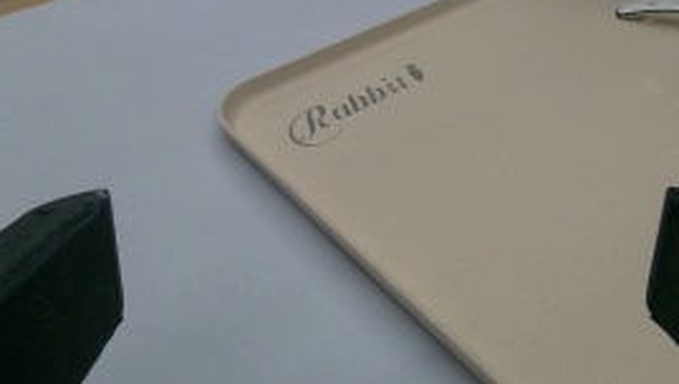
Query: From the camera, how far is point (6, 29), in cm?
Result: 42.1
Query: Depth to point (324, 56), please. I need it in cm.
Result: 34.4
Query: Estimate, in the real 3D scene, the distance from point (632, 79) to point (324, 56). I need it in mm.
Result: 183
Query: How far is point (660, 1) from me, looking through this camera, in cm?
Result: 38.0
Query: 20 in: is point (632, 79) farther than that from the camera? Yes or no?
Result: No
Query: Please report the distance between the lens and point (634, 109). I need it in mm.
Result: 299
